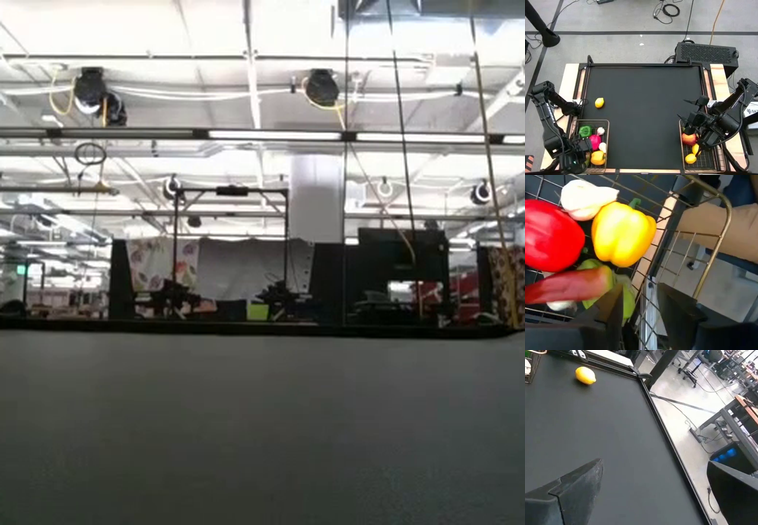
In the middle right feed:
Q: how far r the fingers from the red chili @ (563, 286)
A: 110 mm
